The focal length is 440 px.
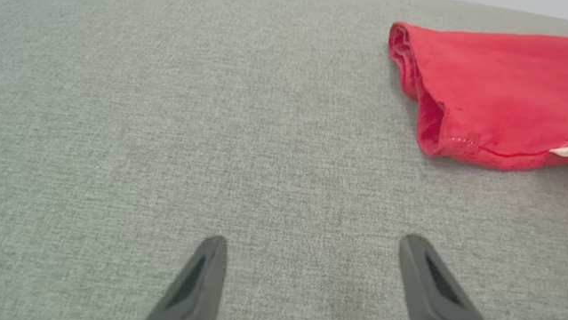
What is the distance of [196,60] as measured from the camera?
0.777 feet

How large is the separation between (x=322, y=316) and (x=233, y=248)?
0.128 ft

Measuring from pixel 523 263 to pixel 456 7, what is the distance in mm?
253

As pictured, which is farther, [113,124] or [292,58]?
[292,58]

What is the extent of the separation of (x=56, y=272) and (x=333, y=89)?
0.482ft

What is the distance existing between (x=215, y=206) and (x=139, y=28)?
0.149 metres

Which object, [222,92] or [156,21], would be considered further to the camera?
[156,21]

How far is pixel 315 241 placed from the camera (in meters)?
0.156

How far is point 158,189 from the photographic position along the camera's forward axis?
169 mm

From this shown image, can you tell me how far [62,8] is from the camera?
0.941 ft

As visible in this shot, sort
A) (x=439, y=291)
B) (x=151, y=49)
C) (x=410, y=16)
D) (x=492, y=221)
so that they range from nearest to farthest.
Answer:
(x=439, y=291), (x=492, y=221), (x=151, y=49), (x=410, y=16)

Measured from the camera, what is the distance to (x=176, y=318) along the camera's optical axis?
0.078m

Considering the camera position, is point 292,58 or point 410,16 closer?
point 292,58

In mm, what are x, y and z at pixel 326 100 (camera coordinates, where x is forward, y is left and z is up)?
(215, -20, 29)

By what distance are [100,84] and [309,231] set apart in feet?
0.422

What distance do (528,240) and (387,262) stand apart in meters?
0.058

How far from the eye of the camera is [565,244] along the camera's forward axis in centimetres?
16.0

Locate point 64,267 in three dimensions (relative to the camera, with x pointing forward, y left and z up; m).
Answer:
(0.144, 0.073, -0.036)

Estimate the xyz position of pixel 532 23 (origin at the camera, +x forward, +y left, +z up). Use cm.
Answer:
(33.4, -19.0, 10.5)

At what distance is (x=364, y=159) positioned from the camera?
18.6 cm

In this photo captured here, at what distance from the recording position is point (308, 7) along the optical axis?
1.016 ft

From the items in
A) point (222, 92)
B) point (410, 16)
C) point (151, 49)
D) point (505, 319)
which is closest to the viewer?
point (505, 319)

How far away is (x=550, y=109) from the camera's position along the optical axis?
0.652ft
